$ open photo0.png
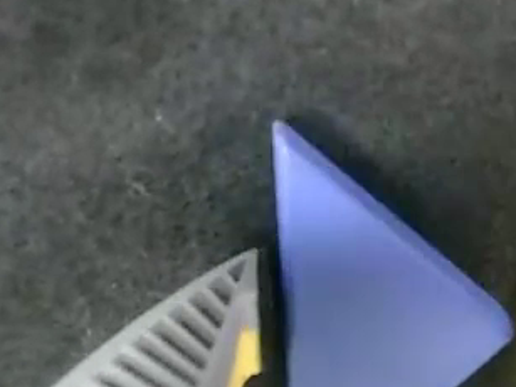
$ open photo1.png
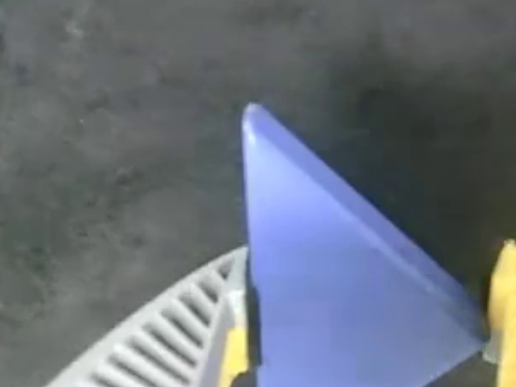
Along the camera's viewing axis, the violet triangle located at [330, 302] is 11.4 cm out.
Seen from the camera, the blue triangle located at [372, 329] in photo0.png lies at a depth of 11.0 cm.
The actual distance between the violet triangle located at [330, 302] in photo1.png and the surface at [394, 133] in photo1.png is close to 3.2 cm.
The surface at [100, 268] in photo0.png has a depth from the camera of 11.6 cm.
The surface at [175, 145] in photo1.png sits 13.0 cm from the camera.
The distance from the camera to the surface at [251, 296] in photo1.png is 11.6 cm.
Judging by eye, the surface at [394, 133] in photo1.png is 12.7 cm from the camera.
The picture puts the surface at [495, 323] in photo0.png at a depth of 10.8 cm.
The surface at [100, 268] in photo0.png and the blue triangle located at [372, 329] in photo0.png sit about 4.1 cm from each other.
